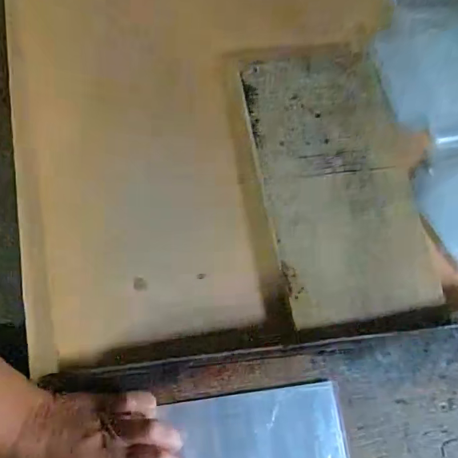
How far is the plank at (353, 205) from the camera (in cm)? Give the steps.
Opposite edges: (318, 52), (366, 320)
Physical span ≈ 30.2 cm
Span in pixels = √((366 - 318)² + (320 - 52)²) = 272 px
Focal length ≈ 410 px
Distance = focal length × physical span / span in pixels = 410 × 30.2 / 272 = 45.5 cm
